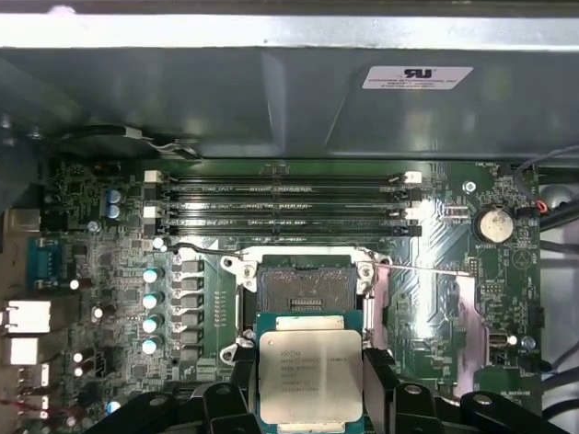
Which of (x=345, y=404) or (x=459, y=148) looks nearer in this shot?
(x=345, y=404)

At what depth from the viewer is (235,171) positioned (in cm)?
22.3

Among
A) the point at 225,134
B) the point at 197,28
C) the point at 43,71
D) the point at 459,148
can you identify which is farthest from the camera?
the point at 459,148

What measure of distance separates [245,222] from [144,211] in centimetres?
5.7

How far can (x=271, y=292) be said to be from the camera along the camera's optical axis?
0.216 meters

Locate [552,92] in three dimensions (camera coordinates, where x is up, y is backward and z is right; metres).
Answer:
(0.040, -0.118, 0.085)

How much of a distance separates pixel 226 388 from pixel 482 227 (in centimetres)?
17.6

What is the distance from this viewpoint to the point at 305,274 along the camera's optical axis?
0.712ft

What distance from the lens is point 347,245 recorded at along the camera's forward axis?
0.219m

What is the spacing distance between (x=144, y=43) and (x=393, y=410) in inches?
4.34

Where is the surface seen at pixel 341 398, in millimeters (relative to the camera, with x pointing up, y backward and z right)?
(-75, -149, 21)

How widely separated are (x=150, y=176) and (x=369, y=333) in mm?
155

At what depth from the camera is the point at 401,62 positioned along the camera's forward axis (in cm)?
10.3

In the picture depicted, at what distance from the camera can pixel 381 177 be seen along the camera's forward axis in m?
0.219

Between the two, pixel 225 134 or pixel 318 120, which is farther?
pixel 225 134

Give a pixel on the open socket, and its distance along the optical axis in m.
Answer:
(305,288), 0.217 m

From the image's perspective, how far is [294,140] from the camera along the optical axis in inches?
7.40

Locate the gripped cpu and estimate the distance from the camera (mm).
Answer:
(308, 373), 150 mm

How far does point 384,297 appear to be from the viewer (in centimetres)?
20.5
